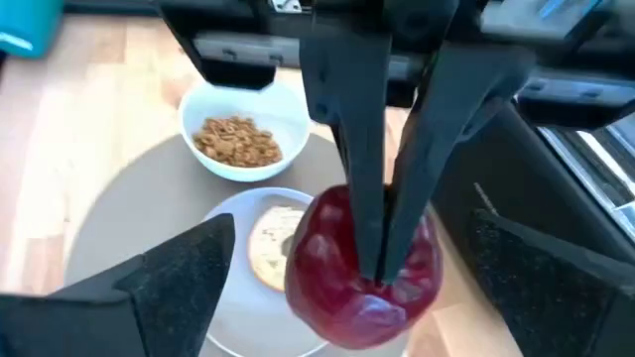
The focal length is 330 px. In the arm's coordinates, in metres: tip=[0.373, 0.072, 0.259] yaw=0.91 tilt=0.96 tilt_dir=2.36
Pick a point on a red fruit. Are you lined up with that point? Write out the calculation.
Red fruit: at (329, 273)
Going straight down, the gripper lands at: (348, 233)
Error right in the picture ≈ -0.003 m
Error up in the picture ≈ -0.009 m
Picture right, in the arm's axes = (cos(yaw), sin(yaw)) = (cos(0.91), sin(0.91)) = (0.614, 0.790)
Picture up, in the arm's axes = (-sin(yaw), cos(yaw)) = (-0.790, 0.614)
Move = error right × picture right + error up × picture up = -0.003 × (0.614, 0.790) + (-0.009) × (-0.790, 0.614) = (0.005, -0.008) m
Goal = tip + move = (0.373, 0.072) + (0.005, -0.008) = (0.378, 0.064) m
Distance to move = √(0.005² + (-0.008)²) = 0.009 m
Lined up (within 0.02 m)? 0.009 < 0.02, so yes
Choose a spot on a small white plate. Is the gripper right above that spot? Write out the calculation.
Small white plate: at (233, 317)
Going straight down, the gripper lands at: (348, 233)
Error right in the picture ≈ -0.054 m
Error up in the picture ≈ 0.020 m, ignoring height (the point only appears below the landing spot because of the viewpoint)
Picture right, in the arm's axes = (cos(yaw), sin(yaw)) = (cos(0.91), sin(0.91)) = (0.614, 0.790)
Picture up, in the arm's axes = (-sin(yaw), cos(yaw)) = (-0.790, 0.614)
Move = error right × picture right + error up × picture up = -0.054 × (0.614, 0.790) + 0.020 × (-0.790, 0.614) = (-0.049, -0.030) m
Goal = tip + move = (0.373, 0.072) + (-0.049, -0.030) = (0.324, 0.042) m
Distance to move = √((-0.049)² + (-0.030)²) = 0.057 m
Lined up (within 0.02 m)? 0.057 ≥ 0.02, so no
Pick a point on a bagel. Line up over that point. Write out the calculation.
Bagel: at (270, 243)
Going straight down, the gripper lands at: (348, 233)
Error right in the picture ≈ -0.023 m
Error up in the picture ≈ 0.096 m, ignoring height (the point only appears below the landing spot because of the viewpoint)
Picture right, in the arm's axes = (cos(yaw), sin(yaw)) = (cos(0.91), sin(0.91)) = (0.614, 0.790)
Picture up, in the arm's axes = (-sin(yaw), cos(yaw)) = (-0.790, 0.614)
Move = error right × picture right + error up × picture up = -0.023 × (0.614, 0.790) + 0.096 × (-0.790, 0.614) = (-0.090, 0.041) m
Goal = tip + move = (0.373, 0.072) + (-0.090, 0.041) = (0.283, 0.113) m
Distance to move = √((-0.090)² + 0.041²) = 0.099 m
Lined up before moving (within 0.02 m)? 0.099 ≥ 0.02, so no
